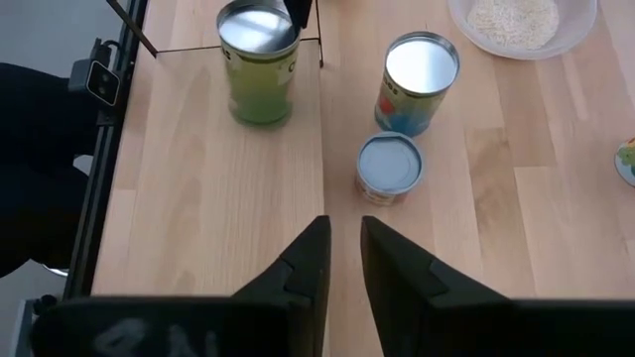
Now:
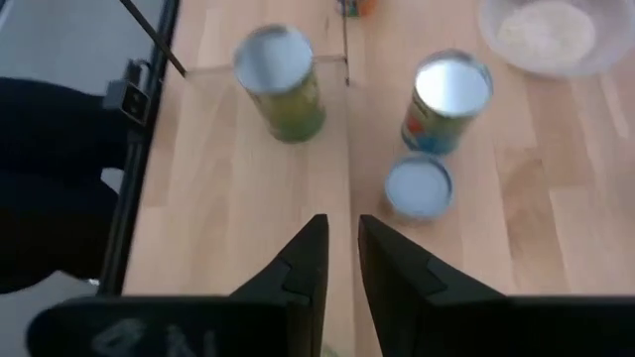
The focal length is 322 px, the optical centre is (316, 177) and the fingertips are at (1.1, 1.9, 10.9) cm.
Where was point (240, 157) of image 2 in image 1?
[213, 139]
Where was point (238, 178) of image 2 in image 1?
[211, 161]
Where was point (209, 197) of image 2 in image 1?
[182, 181]
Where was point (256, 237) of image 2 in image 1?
[229, 222]
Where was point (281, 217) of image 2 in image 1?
[254, 202]
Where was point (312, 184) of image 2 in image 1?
[286, 166]
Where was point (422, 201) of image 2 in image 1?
[393, 179]
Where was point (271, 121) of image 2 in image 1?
[243, 103]
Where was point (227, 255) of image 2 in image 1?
[200, 242]
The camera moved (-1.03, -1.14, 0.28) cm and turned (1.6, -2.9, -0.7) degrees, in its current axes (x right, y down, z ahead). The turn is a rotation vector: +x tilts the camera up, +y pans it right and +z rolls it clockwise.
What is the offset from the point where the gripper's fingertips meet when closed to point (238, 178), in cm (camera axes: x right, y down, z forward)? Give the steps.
Same point in image 1: (211, 161)
Lens distortion: small
Without the rotation = (211, 161) rotated by (-1.6, 2.9, 0.7) degrees = (229, 169)
Shift in x = 229 - 238 = -9 px, too small to triangulate
Depth by eye ≈ 33.8 cm
Right of the camera = (x - centre x) · depth / focal length = (238 - 316) · 33.8 / 322 = -8.2 cm
Down from the camera = (y - centre y) · depth / focal length = (178 - 177) · 33.8 / 322 = 0.1 cm
From the fingertips = (right, down, depth) - fingertips = (-8.2, 0.1, 33.8) - (1.1, 1.9, 10.9) = (-9.3, -1.8, 22.9) cm
Between the fingers? no
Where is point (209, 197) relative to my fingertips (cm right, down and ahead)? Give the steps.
Same point in image 1: (182, 181)
Lens distortion: small
Without the rotation = (182, 181) rotated by (-1.6, 2.9, 0.7) degrees = (201, 188)
Shift in y = 188 - 197 = -9 px, too small to triangulate
Depth by eye ≈ 33.5 cm
Right of the camera = (x - centre x) · depth / focal length = (209 - 316) · 33.5 / 322 = -11.1 cm
Down from the camera = (y - centre y) · depth / focal length = (197 - 177) · 33.5 / 322 = 2.1 cm
From the fingertips = (right, down, depth) - fingertips = (-11.1, 2.1, 33.5) - (1.1, 1.9, 10.9) = (-12.2, 0.2, 22.6) cm
Between the fingers? no
